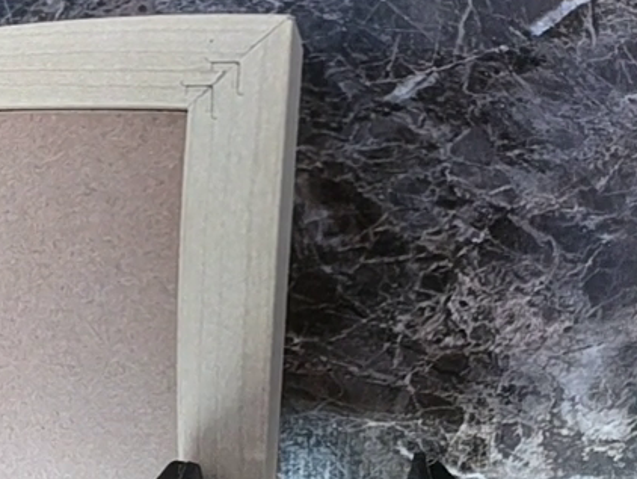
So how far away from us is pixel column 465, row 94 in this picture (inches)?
Approximately 4.4 in.
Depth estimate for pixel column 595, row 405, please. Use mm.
Approximately 117 mm.
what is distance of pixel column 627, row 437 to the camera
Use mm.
Approximately 118 mm.
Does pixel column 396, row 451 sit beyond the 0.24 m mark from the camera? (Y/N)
N.
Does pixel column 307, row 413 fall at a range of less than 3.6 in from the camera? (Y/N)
N.
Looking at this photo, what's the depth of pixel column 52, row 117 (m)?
Approximately 0.097 m.
